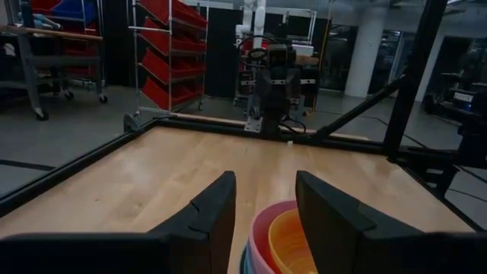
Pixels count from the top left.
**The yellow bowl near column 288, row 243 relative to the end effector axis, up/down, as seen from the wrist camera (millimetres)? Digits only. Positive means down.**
144

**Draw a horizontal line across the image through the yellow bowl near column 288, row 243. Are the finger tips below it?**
no

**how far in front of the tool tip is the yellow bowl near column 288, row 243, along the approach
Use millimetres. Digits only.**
119

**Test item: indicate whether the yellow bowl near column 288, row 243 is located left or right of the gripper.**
right

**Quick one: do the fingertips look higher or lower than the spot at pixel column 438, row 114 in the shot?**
lower

